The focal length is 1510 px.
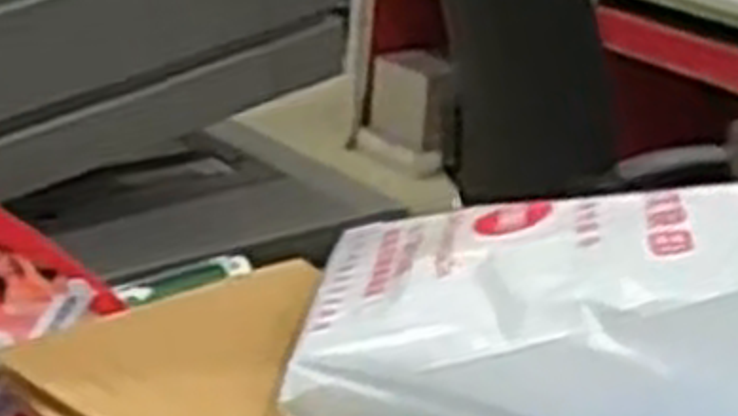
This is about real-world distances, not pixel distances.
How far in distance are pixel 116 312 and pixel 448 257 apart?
0.265m

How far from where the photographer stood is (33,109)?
1.306 meters

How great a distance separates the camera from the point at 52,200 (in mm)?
1369

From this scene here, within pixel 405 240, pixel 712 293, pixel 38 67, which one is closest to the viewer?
pixel 712 293

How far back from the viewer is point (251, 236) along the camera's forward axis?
138.3 centimetres

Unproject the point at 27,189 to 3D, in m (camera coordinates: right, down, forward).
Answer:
(-0.310, -0.017, 1.358)

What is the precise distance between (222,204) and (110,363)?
1.152ft

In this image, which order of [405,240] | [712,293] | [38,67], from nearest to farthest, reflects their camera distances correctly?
1. [712,293]
2. [405,240]
3. [38,67]

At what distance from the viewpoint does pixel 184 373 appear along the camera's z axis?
105.1 cm

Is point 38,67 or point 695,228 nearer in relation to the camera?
point 695,228

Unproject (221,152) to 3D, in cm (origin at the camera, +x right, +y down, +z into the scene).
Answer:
(-14.0, -5.2, 141.8)

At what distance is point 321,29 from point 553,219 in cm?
40.1

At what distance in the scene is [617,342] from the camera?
2.962 ft

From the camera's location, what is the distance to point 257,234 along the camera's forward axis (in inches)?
54.47

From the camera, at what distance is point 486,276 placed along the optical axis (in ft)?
3.236

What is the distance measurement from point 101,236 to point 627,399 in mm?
612

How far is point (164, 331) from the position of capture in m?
1.114

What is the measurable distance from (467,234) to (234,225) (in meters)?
0.379

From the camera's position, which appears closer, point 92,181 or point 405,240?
point 405,240

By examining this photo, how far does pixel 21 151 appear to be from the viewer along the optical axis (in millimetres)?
1334

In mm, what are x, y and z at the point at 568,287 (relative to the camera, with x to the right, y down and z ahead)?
(122, 49, 935)

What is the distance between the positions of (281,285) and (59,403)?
9.53 inches
